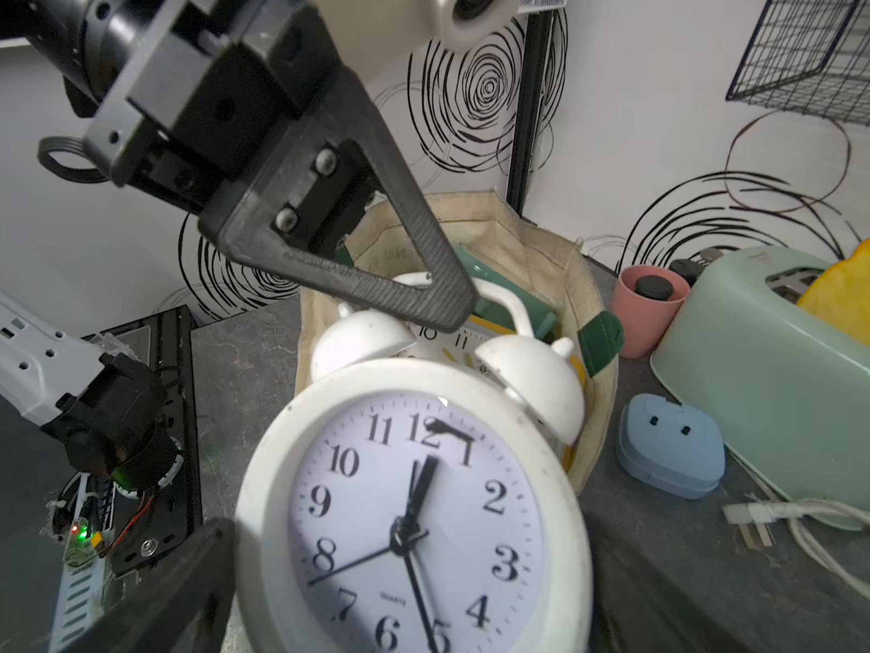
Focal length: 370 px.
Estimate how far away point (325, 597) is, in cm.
9.2
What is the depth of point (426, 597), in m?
0.086
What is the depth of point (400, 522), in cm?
8.9
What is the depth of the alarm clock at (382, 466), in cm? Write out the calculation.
Real size ≈ 7.6 cm
Opposite edges: (248, 466), (559, 466)
Size in pixels = 559 - 248 = 311 px
Distance = focal length · real size / size in pixels = 370 · 7.6 / 311 = 9.0 cm
